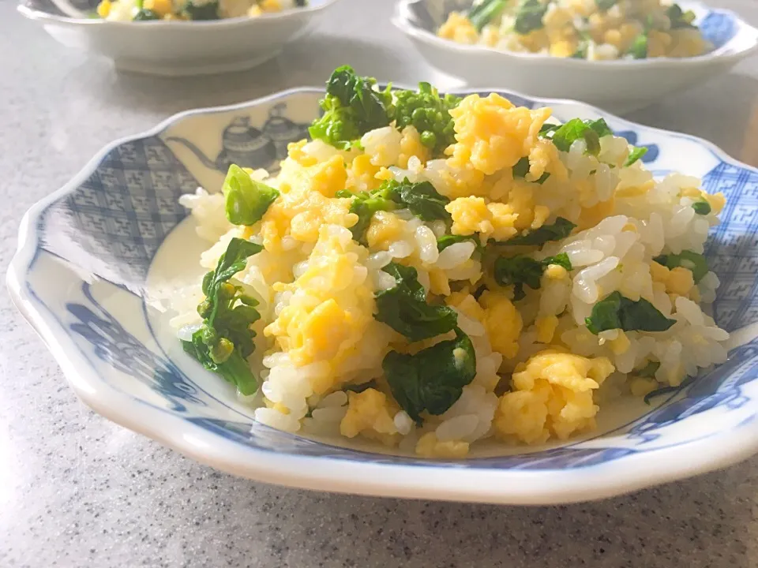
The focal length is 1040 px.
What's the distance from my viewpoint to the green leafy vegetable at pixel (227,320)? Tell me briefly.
About 229 mm from the camera.
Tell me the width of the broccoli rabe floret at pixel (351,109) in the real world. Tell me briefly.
20 mm wide.
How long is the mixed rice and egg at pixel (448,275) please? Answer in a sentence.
It's about 118 mm long.
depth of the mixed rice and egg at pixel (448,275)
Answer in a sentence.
The mixed rice and egg at pixel (448,275) sits about 226 mm away.
